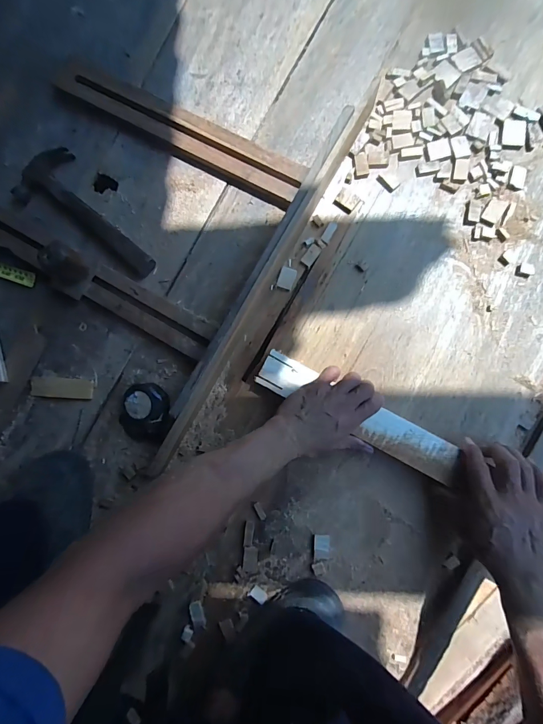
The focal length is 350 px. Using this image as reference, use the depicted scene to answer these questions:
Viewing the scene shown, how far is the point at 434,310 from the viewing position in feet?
1.66

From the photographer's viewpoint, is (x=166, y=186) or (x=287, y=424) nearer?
(x=287, y=424)

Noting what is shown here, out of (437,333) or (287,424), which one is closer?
(287,424)

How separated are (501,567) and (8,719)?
43.8cm

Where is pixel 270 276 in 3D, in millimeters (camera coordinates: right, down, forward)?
(-2, -128, 525)

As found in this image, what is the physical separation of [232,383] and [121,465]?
0.685ft

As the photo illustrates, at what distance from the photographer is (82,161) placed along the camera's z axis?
0.58m

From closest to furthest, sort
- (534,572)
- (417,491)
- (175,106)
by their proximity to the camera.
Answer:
(534,572) < (417,491) < (175,106)

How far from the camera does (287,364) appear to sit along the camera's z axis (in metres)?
0.49

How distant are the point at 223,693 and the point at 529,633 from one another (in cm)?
34.7

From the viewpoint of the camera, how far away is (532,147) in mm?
512

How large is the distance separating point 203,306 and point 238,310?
0.09 m

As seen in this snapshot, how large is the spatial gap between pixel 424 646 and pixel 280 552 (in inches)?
9.04

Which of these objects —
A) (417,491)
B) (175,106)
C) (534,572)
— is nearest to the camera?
(534,572)

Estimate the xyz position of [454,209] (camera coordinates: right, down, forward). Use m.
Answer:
(0.271, -0.225, 0.516)

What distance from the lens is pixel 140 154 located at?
569 millimetres

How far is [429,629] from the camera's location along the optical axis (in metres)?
0.48

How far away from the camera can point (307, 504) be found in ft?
1.64

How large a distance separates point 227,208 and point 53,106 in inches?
13.96

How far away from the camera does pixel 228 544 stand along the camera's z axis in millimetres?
507

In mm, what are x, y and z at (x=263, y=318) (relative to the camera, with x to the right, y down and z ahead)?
(-12, -65, 526)

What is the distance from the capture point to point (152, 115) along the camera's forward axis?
0.56m

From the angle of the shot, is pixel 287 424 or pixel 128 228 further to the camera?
pixel 128 228
